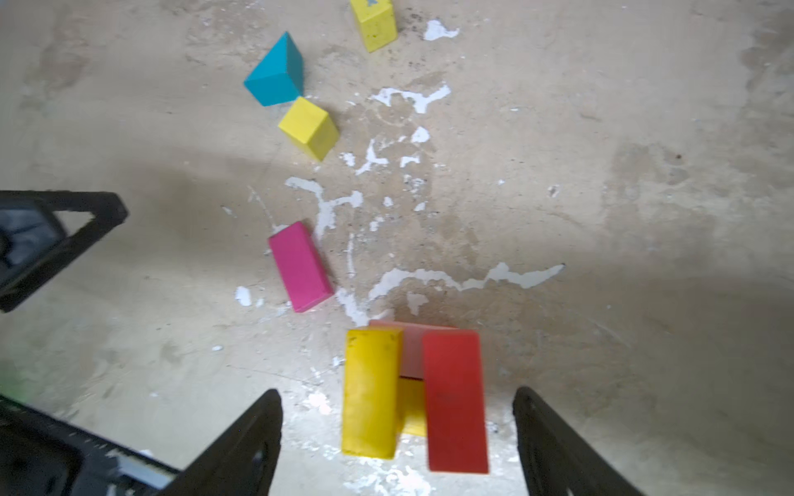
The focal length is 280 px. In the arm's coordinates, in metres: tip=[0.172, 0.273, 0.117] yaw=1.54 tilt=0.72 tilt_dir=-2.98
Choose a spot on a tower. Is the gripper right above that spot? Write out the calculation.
Tower: pixel (455, 399)
Where the gripper would land: (413, 370)
Error right in the image ≈ 0.022 m
Error up in the image ≈ -0.008 m
Image right, in the arm's axes = (cos(yaw), sin(yaw)) = (cos(1.54), sin(1.54)) = (0.031, 1.000)
Image up, in the arm's axes = (-sin(yaw), cos(yaw)) = (-1.000, 0.031)
Move = error right × image right + error up × image up = 0.022 × (0.031, 1.000) + (-0.008) × (-1.000, 0.031) = (0.009, 0.022) m
Target = tip + move = (0.172, 0.273) + (0.009, 0.022) = (0.181, 0.295) m
Length of the move = √(0.009² + 0.022²) = 0.024 m
Lined up (within 0.02 m)? 0.024 ≥ 0.02, so no
